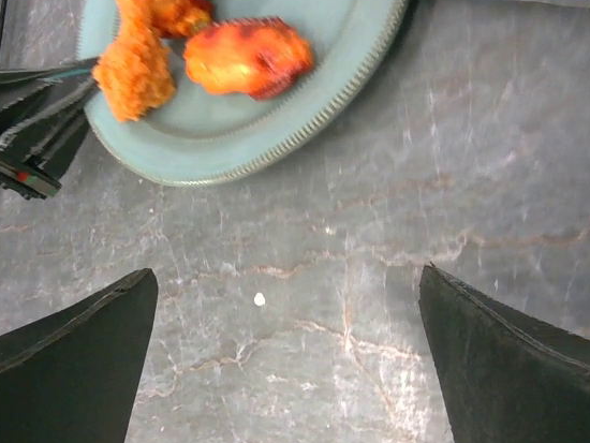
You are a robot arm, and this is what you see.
So is the food at column 250, row 57 left of the fingers, or right of them?
Left.
how much left or right till im lined up with the plate at column 208, row 138
(in cm)
4.2 cm left.
find the forward offset of the food at column 250, row 57 from the fingertips along the gripper's axis
(in cm)
13.1 cm.
